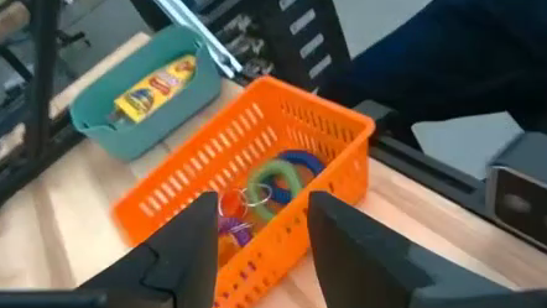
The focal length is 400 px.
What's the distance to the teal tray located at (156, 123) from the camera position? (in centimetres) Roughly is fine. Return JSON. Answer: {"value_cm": 39}
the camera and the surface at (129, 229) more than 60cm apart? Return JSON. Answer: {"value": false}
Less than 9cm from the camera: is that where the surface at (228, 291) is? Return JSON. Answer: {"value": false}
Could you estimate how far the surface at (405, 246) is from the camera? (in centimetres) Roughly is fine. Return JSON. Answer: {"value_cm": 8}
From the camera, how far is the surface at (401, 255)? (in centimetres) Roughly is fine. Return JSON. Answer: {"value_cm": 7}
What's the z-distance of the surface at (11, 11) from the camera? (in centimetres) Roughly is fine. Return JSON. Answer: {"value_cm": 148}
